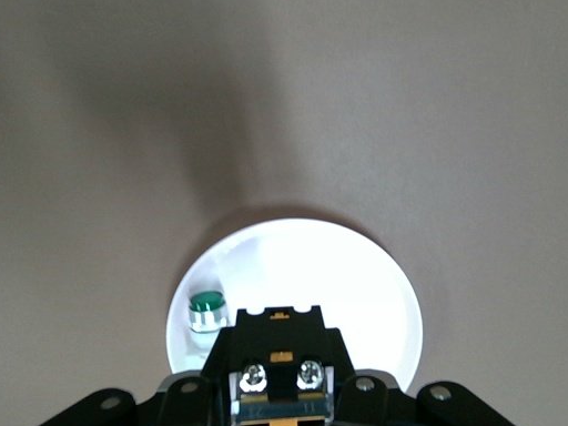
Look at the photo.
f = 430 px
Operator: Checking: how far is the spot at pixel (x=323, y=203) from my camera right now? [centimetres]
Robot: 30.9 centimetres
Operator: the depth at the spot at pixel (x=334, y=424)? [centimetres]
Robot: 9.6 centimetres
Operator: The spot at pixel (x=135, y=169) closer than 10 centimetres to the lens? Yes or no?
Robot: no
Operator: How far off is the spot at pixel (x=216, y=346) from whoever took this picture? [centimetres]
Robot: 14.7 centimetres
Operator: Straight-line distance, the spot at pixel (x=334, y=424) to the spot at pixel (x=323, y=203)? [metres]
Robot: 0.220 metres
